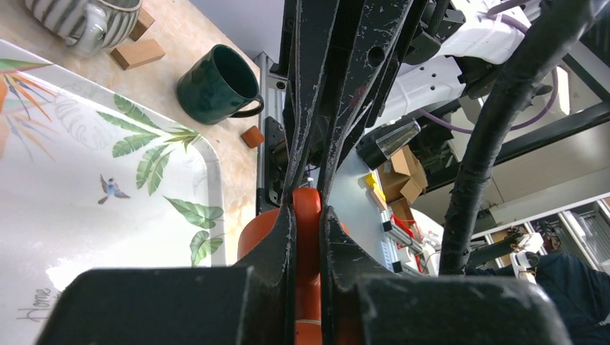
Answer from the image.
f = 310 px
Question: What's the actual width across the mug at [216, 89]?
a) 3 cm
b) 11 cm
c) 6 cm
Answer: b)

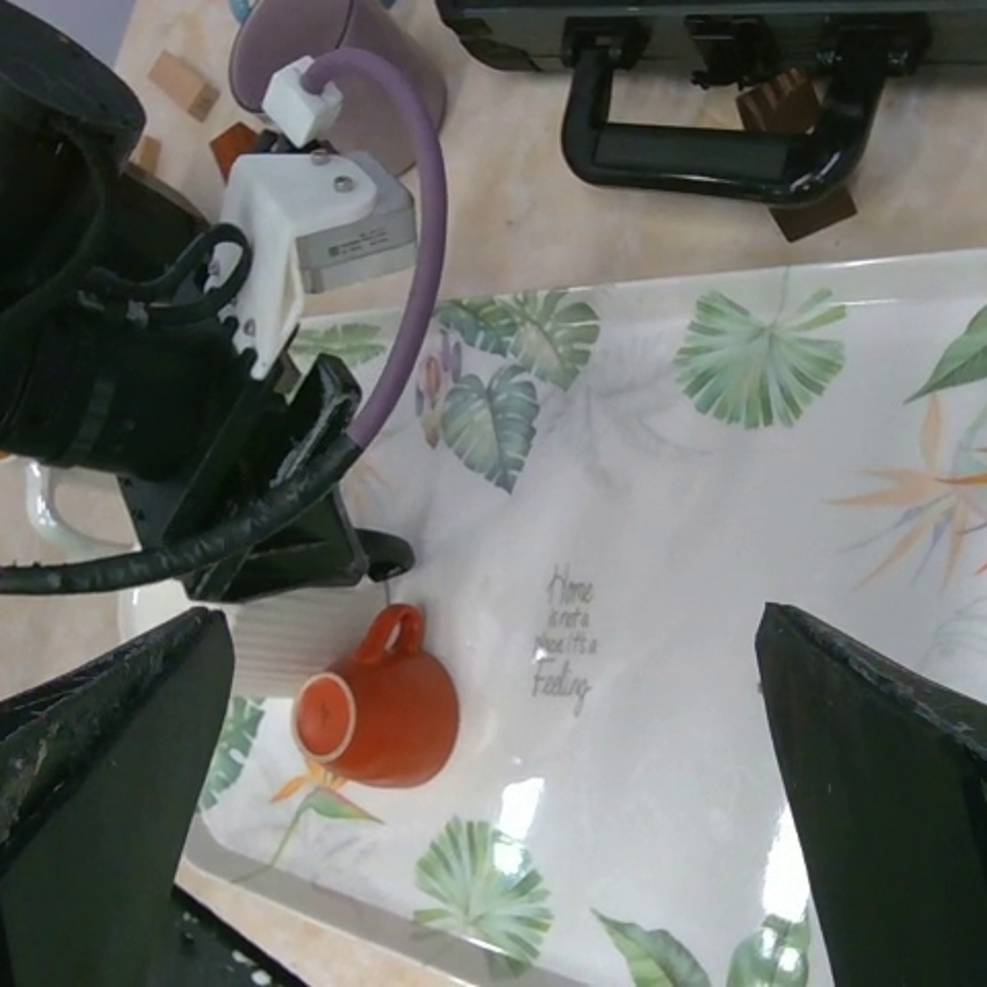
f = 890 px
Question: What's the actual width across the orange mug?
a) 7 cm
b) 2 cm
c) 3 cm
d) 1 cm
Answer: a)

